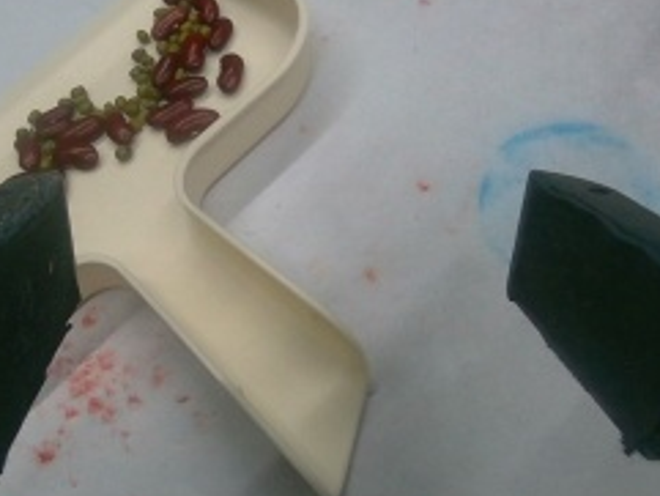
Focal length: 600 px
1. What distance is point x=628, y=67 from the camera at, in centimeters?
17.3 cm from the camera.
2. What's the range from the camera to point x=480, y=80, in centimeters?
Looks like 17.9 cm.
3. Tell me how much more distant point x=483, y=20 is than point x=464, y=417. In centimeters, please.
It's 5.7 cm farther away.
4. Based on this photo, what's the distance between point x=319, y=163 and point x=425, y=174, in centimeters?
Best guess: 3.0 cm.
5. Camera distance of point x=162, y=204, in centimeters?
17.5 cm from the camera.
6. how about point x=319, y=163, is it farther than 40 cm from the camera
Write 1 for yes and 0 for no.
0
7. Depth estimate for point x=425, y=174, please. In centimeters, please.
Roughly 16.7 cm from the viewpoint.
